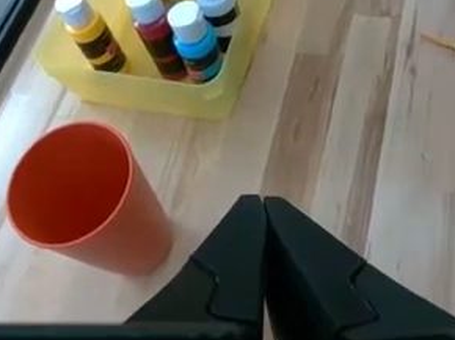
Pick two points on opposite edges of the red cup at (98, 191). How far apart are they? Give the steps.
Actual span: about 8.2 cm
Edge pixels: (74, 260), (119, 133)
Span in pixels = sqrt((119 - 74)^2 + (260 - 133)^2) = 135 px
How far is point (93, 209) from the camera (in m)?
0.382
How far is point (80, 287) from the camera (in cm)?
41.0
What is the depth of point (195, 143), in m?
0.450
